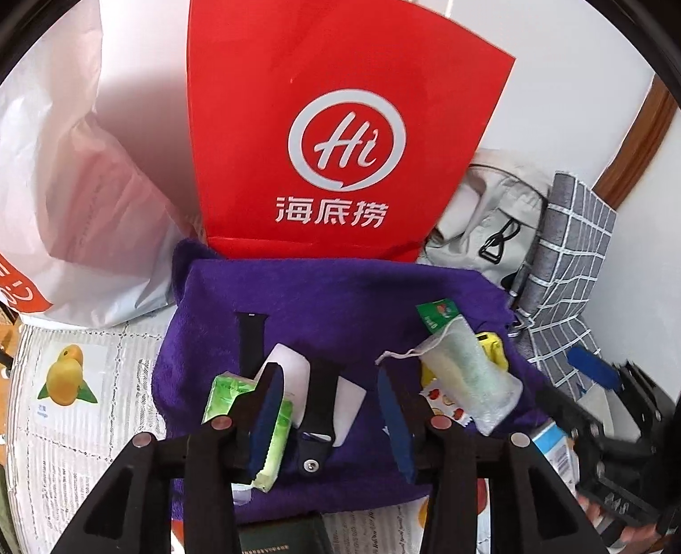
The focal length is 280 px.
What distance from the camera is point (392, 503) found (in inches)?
5.71

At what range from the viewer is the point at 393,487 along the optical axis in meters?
0.15

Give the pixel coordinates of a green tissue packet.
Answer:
(228,401)

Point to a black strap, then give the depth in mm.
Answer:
[320, 406], 181 mm

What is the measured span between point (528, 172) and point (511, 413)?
0.26 meters

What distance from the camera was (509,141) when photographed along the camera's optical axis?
1.022 ft

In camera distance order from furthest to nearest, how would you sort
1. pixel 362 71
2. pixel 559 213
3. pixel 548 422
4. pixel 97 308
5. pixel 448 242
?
1. pixel 448 242
2. pixel 559 213
3. pixel 548 422
4. pixel 97 308
5. pixel 362 71

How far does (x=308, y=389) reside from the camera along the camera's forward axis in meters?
0.19

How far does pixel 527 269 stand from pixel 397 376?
0.28 meters

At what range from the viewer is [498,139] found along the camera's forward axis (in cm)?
30.8

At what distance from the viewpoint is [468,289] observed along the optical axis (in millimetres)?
302

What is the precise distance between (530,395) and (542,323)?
0.15 meters

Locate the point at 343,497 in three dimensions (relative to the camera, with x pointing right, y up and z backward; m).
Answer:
(0.004, -0.147, -0.141)

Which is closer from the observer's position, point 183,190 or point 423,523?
point 423,523

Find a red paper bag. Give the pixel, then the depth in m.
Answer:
(335, 146), 0.181 m

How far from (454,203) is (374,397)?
226 millimetres

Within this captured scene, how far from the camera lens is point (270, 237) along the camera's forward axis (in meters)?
0.24

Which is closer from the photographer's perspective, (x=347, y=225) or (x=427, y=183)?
(x=427, y=183)

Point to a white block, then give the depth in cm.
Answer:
(291,370), 19.1 cm

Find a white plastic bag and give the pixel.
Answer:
(67, 191)

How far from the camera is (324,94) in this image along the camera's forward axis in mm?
148

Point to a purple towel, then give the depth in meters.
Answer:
(335,303), 0.271 meters

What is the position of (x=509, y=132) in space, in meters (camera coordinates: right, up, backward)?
(0.242, 0.212, -0.299)
